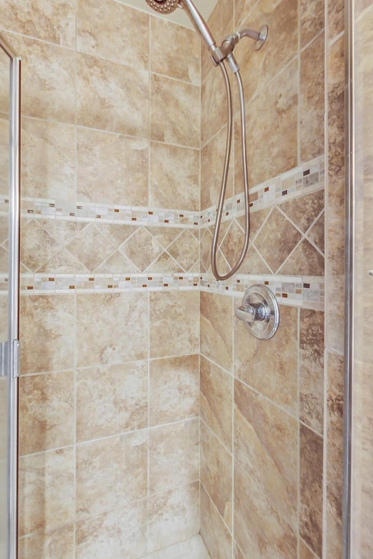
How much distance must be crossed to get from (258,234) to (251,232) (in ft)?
0.13

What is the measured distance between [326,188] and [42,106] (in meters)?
1.02

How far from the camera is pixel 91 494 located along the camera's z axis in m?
1.02

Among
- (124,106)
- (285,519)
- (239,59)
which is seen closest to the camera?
(285,519)

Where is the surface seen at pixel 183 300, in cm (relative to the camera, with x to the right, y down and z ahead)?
(-2, 9, 117)

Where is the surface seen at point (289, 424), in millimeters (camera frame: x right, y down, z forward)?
(261, 366, 691)

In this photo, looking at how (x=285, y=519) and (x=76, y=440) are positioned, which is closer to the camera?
(x=285, y=519)

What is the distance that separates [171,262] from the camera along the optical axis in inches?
44.8

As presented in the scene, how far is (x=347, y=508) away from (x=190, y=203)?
40.9 inches

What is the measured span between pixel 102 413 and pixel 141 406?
16 centimetres

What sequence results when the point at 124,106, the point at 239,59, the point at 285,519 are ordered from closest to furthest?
1. the point at 285,519
2. the point at 239,59
3. the point at 124,106

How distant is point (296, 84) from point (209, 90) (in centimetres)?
56

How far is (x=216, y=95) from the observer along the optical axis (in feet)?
3.42

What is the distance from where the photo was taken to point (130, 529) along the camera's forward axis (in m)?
1.09

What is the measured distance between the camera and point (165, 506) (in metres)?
1.15

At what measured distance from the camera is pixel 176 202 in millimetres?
1134

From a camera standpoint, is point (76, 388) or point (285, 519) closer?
point (285, 519)

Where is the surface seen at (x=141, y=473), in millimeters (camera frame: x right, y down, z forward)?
(-188, 800, 1104)

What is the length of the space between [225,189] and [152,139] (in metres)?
0.40

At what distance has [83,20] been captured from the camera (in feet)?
3.14

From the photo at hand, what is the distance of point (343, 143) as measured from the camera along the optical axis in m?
0.39

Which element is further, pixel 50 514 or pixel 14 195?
pixel 50 514

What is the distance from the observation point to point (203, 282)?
115cm
